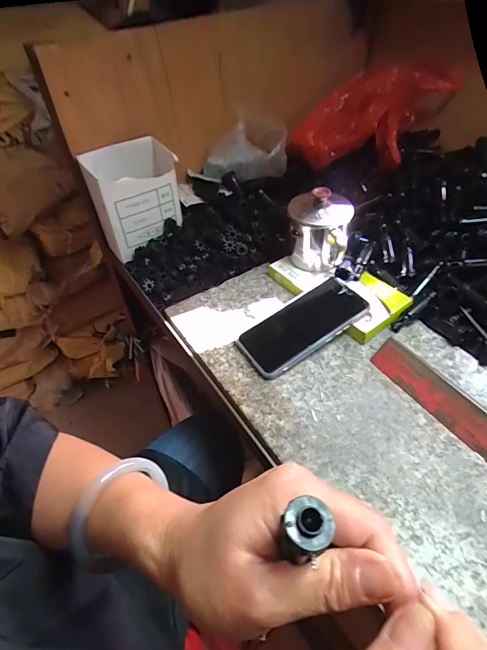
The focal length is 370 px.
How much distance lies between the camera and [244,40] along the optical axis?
0.598 meters

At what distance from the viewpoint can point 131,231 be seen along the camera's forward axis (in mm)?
583

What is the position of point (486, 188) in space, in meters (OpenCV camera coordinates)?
(0.352, -0.196, 0.536)

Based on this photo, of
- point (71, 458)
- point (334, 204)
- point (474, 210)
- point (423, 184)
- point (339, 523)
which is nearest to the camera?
point (339, 523)

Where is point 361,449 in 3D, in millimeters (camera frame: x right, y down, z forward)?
(115, 122, 362)

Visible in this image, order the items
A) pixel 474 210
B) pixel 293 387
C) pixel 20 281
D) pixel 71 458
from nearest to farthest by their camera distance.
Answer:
pixel 71 458 → pixel 293 387 → pixel 474 210 → pixel 20 281

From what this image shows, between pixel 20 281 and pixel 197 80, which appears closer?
pixel 197 80

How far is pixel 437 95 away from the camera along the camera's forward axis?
64.9cm

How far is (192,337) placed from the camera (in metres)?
0.479

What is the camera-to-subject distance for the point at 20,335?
1172 millimetres

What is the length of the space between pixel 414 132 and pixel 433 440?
1.975 feet

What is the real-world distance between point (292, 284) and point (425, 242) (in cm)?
20.1

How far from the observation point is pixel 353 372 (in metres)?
0.427

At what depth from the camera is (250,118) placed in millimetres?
762

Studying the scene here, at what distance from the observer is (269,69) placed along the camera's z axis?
684 mm

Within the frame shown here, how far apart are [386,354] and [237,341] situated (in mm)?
175

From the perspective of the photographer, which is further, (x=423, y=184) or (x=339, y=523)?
(x=423, y=184)

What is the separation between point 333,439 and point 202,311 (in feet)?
0.805

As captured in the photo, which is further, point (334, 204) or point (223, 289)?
point (223, 289)

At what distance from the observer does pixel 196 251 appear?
598 mm

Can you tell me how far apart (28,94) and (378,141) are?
2.392ft

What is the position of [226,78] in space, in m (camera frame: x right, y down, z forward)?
(-0.029, -0.427, 0.644)

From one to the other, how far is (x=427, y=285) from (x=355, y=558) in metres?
0.417
